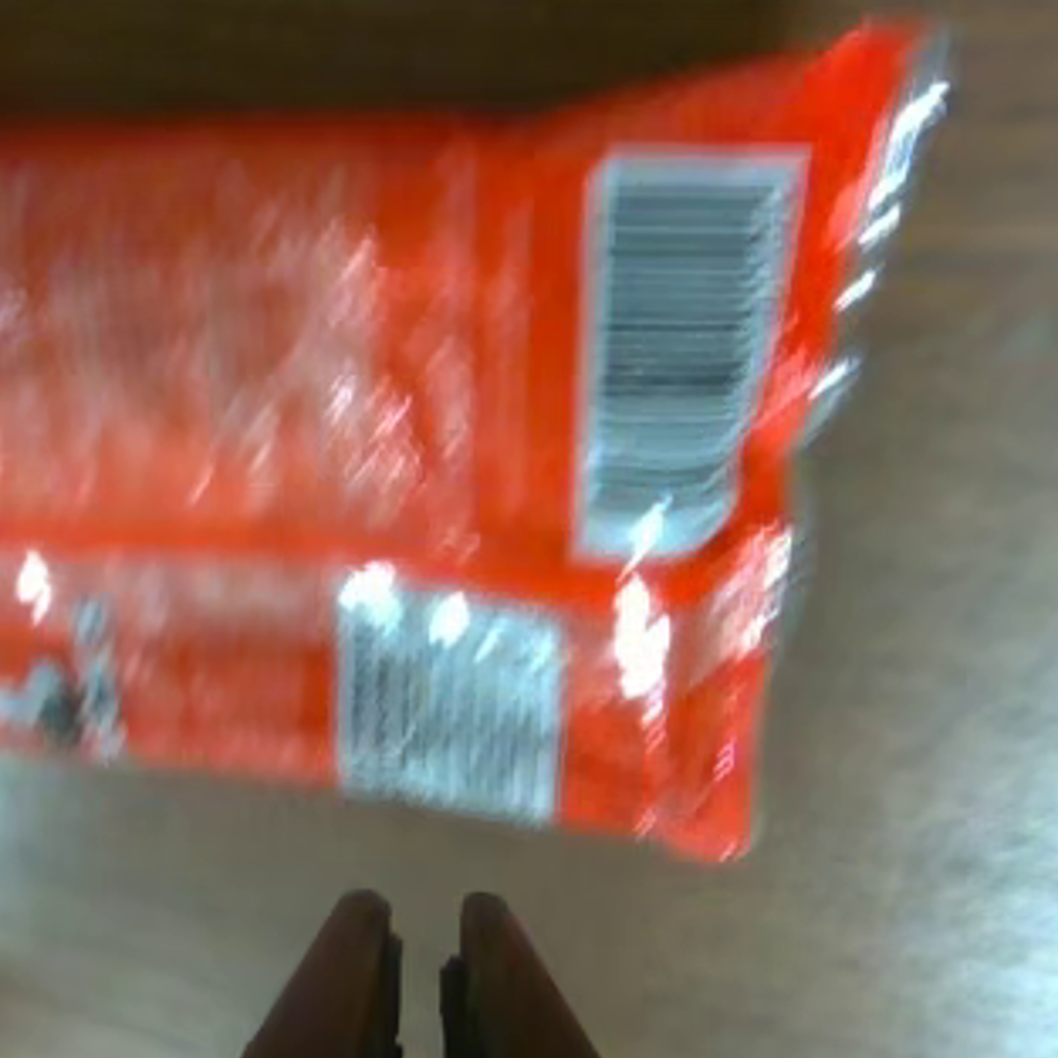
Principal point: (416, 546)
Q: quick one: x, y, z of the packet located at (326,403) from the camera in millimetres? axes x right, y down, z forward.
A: [-11, -17, 129]
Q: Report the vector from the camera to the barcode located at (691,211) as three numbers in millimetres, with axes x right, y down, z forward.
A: [28, -34, 110]
